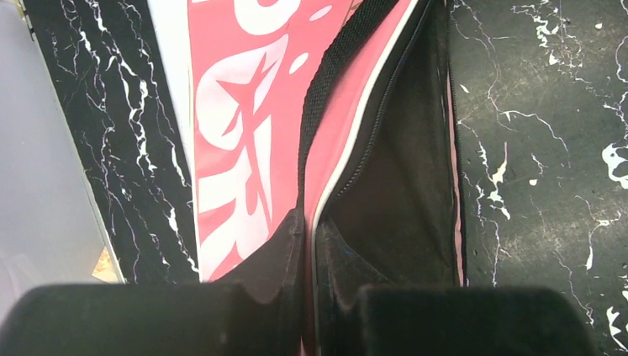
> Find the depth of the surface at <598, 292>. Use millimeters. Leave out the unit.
284
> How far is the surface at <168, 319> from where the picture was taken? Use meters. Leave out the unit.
0.032
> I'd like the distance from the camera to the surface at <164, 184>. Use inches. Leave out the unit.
17.2
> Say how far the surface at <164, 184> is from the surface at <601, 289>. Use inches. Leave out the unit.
17.4
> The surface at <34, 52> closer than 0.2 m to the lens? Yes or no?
no
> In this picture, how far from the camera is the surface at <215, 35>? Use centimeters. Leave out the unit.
23.3
